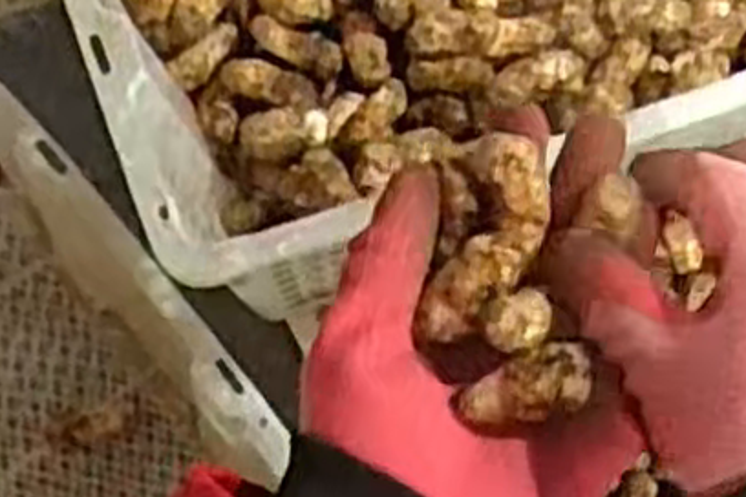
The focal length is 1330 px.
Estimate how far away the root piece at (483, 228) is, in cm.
38.3
